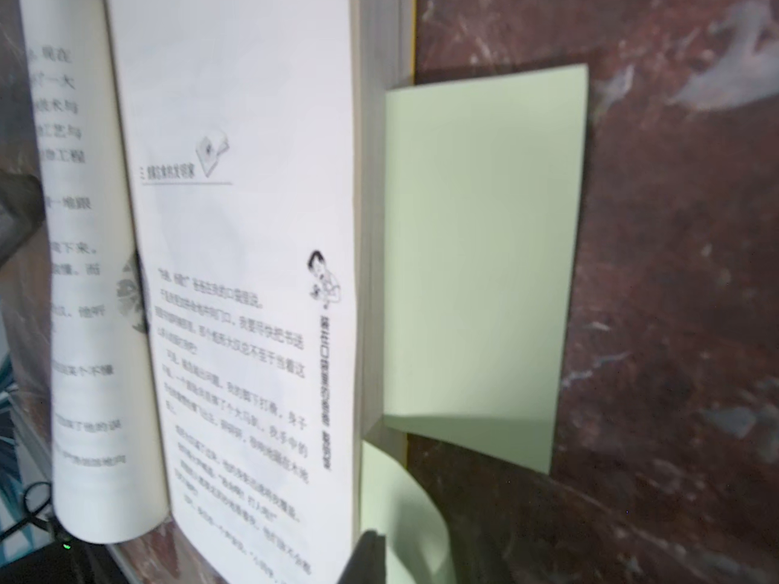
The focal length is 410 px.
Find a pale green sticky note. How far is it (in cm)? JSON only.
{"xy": [487, 141], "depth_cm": 8.6}
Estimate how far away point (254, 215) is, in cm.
11.4
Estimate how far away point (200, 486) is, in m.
0.17
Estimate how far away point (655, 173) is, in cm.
7.0
